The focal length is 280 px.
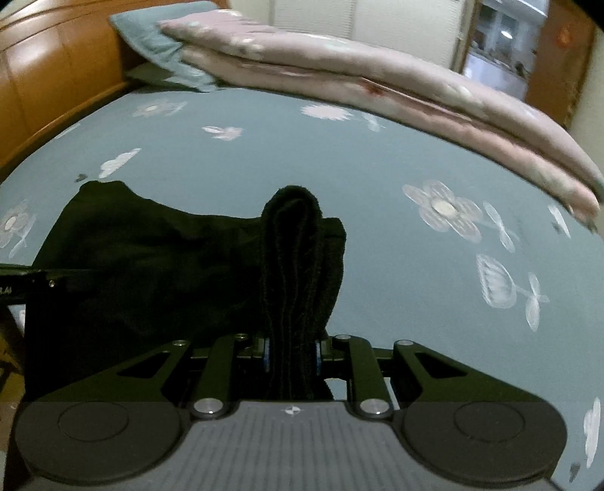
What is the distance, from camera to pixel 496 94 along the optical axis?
24.26 inches

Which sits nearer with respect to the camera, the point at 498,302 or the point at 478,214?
the point at 498,302

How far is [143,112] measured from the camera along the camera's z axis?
2.411 feet

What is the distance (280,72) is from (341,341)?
971mm

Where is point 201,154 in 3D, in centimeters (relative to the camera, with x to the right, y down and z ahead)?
(-20.3, -22.9, 55.4)

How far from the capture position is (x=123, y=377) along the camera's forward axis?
0.063 meters

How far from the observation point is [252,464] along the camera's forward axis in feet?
0.132

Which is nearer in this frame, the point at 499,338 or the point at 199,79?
the point at 499,338

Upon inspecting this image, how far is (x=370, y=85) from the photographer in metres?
0.728

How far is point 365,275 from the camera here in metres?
0.376

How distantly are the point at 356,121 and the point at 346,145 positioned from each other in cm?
18.2

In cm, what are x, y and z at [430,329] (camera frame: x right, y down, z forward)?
(17.5, 8.9, 32.7)

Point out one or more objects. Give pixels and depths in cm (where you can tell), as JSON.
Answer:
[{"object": "bedsheet", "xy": [415, 302], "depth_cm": 35.1}, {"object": "quilt", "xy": [378, 87], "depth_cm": 72.3}, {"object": "black garment", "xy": [159, 264]}]

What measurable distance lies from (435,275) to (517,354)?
0.599ft

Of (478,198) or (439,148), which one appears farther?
(439,148)

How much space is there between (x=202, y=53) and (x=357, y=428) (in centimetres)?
118.9

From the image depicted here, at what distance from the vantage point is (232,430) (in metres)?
0.051

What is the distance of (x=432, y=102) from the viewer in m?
0.683
